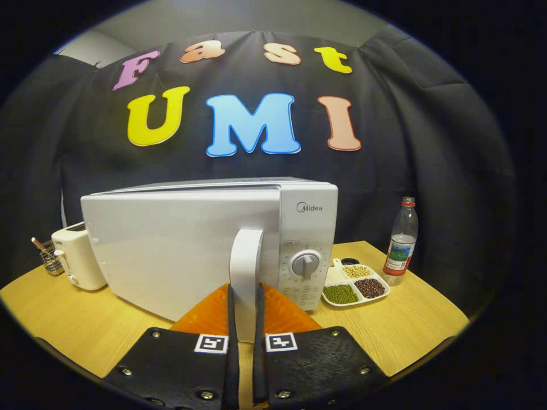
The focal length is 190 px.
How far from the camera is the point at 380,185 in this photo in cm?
70.2

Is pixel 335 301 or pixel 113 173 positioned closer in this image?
pixel 335 301

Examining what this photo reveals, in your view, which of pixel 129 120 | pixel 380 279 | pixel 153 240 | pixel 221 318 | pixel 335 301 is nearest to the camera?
pixel 221 318

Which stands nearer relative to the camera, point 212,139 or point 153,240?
point 153,240

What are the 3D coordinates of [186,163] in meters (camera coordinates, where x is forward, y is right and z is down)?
(0.607, -0.310, -0.178)

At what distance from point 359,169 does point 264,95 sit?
0.505 m

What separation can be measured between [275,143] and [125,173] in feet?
1.995

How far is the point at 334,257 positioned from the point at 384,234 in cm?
39.8

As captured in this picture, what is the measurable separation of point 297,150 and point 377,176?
36.7 centimetres

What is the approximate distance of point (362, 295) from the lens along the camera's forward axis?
0.280 meters

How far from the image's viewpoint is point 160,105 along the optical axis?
22.35 inches

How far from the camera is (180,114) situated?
1.920 feet

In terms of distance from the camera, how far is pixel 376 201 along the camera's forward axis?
704 millimetres

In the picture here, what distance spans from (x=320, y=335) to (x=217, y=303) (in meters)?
0.067

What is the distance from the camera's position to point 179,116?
586 mm

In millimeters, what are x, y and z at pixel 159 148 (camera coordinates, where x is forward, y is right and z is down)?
(586, -422, -254)

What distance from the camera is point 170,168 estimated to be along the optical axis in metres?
0.600

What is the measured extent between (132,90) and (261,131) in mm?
707

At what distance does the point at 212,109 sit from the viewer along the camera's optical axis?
0.601 meters

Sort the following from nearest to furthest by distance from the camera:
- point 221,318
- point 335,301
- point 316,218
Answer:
point 221,318
point 316,218
point 335,301

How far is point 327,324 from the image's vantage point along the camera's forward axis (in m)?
0.222

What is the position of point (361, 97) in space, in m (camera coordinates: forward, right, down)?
(0.677, 0.446, -0.586)

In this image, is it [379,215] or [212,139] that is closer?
[212,139]
